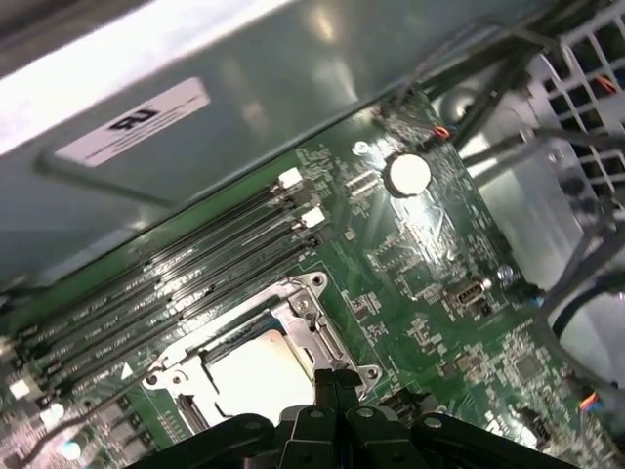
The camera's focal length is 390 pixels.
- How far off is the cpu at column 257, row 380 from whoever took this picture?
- 18.5 cm.
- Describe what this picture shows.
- A black gripper reaches over a green computer motherboard inside a metal case, with a processor in its socket, a row of long memory slots, and cables near a metal grille.
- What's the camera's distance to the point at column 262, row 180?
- 18.8 cm.
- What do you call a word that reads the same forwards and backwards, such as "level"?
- It is called a palindrome.
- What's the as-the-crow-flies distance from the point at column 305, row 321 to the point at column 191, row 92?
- 13.3 cm.
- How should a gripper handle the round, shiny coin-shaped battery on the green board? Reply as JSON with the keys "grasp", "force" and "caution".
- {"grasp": "hold it by its rim once it is freed from its holder", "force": "light", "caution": "switch off the power first and avoid scraping the nearby parts"}
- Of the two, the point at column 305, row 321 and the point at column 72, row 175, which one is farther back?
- The point at column 305, row 321.
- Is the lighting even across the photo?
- No, there are bright, washed-out reflections on some of the metal surfaces while other areas are dark.
